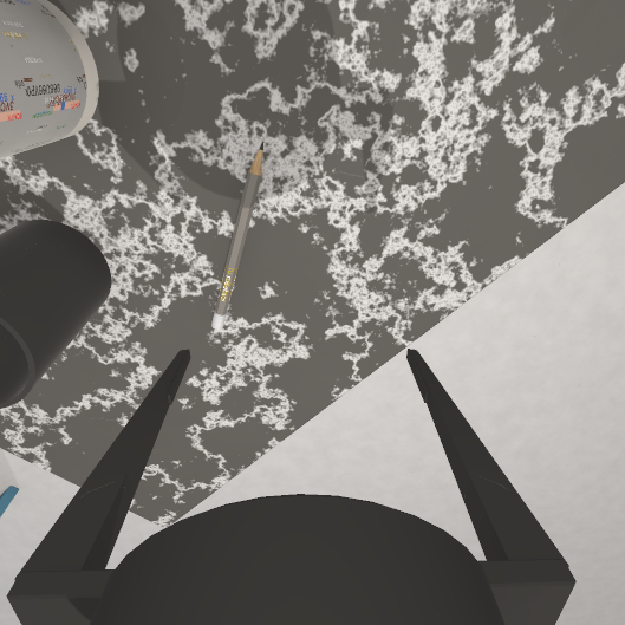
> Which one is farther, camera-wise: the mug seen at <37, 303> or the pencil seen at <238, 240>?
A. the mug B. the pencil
B
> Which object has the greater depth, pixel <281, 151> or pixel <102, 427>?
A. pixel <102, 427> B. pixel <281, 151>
A
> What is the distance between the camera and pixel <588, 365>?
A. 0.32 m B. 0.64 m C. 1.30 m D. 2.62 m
C
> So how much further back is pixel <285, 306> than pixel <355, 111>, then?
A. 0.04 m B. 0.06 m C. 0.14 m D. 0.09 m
B
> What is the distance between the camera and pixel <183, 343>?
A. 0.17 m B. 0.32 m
B
